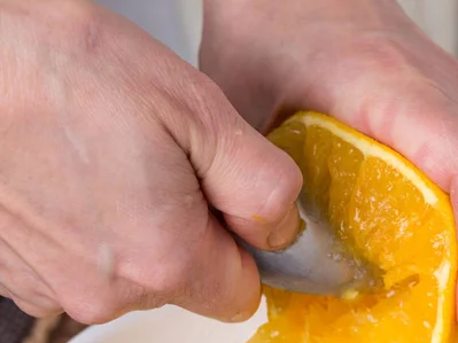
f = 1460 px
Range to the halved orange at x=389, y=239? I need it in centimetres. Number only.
38.8
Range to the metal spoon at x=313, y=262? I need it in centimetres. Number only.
38.3
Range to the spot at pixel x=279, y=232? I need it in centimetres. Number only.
36.5
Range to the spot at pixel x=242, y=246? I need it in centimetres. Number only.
37.3
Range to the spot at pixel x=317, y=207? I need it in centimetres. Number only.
39.6
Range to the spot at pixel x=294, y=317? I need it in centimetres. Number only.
41.7
